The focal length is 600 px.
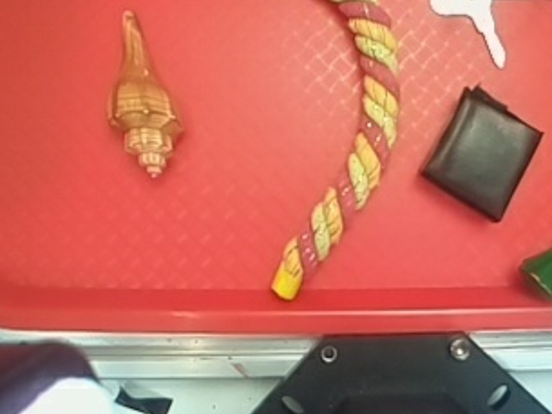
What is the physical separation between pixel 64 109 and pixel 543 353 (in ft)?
0.856

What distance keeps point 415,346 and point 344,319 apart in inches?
1.33

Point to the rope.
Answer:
(379,85)

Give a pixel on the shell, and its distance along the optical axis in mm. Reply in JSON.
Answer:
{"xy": [142, 100], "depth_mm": 275}

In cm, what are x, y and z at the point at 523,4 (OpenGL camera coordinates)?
(12.5, 10.2, -28.2)

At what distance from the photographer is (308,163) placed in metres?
0.290

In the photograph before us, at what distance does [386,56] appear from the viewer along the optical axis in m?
0.271

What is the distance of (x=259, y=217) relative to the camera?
29.1 cm

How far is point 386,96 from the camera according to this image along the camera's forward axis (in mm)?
273

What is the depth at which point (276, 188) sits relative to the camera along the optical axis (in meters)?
0.291

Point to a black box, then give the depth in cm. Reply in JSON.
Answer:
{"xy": [482, 152], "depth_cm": 26.3}

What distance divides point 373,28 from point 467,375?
163 mm

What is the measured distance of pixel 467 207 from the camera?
0.928 ft

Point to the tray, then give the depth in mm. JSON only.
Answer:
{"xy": [337, 301], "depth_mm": 278}

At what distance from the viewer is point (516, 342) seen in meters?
0.280

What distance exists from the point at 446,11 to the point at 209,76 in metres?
0.123

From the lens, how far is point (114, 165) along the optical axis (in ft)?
0.977

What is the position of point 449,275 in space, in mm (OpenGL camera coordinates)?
(82, -34, -283)
